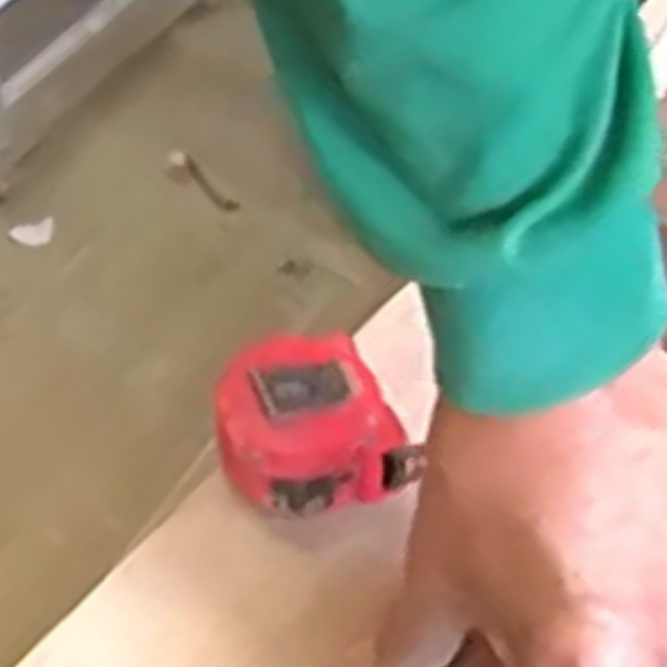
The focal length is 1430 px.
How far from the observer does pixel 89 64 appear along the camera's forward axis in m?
1.35

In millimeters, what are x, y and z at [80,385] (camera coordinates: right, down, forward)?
(-193, 40, 1081)

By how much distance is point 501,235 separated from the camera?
363mm

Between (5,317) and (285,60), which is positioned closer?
(285,60)

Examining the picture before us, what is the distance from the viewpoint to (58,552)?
3.272 feet

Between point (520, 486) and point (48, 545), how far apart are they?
0.66 metres

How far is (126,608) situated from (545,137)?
0.813 ft

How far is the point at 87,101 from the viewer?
1.32 m

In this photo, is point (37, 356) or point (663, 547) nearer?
point (663, 547)

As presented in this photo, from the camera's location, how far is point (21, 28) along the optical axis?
1428mm

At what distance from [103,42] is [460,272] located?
1.02 metres

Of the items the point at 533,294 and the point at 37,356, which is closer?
the point at 533,294

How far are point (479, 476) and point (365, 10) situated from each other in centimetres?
13.4

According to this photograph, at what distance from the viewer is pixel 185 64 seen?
1300mm

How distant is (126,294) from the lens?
113.0 cm

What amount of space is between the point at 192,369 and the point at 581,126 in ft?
2.49

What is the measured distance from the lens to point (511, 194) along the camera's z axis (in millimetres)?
364

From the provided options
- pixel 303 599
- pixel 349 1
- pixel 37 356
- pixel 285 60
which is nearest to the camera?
pixel 349 1

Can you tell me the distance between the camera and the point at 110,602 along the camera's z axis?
51.3cm

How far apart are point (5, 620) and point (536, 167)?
68.4cm

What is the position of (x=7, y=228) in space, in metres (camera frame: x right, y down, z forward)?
(-0.279, -0.090, 1.208)

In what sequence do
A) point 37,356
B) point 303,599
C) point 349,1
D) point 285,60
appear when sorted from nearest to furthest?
point 349,1, point 285,60, point 303,599, point 37,356

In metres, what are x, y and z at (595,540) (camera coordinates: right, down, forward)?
(0.070, 0.056, 0.397)
